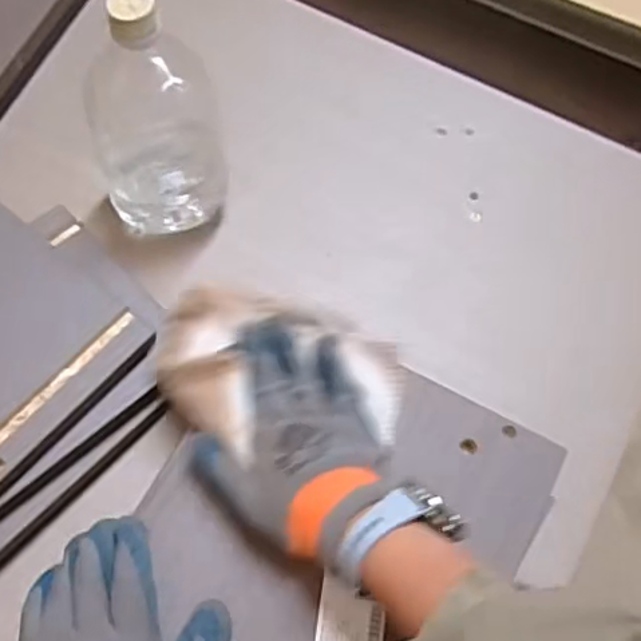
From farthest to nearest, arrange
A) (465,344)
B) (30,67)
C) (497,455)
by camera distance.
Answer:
(30,67) > (465,344) > (497,455)

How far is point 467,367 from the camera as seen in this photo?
23.76 inches

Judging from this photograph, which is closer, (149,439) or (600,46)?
(149,439)

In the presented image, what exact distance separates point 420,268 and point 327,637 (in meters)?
0.308

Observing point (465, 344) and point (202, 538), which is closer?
point (202, 538)

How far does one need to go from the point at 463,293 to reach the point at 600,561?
1.111 metres

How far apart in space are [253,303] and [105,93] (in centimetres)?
16.8

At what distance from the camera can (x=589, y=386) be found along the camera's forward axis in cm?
59.0

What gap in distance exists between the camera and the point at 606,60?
1.831 meters

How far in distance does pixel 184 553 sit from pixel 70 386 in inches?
5.17

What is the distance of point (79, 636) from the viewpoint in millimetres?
408

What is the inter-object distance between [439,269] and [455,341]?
0.065 metres

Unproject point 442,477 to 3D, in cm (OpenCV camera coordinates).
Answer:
(7.8, 10.4, 50.6)

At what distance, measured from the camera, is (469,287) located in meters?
0.634

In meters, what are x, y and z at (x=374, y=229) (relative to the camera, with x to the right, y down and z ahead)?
(0.042, -0.073, 0.658)

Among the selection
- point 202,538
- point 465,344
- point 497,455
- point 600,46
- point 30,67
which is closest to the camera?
point 202,538

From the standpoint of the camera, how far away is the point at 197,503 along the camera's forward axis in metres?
0.484

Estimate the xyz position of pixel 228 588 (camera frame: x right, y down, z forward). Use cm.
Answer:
(-5.8, 16.6, 46.1)

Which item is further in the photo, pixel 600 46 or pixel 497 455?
pixel 600 46

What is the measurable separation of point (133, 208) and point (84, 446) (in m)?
0.202

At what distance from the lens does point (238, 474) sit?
1.479 feet

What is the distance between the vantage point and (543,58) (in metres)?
1.900

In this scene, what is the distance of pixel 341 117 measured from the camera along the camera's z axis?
69.8 cm
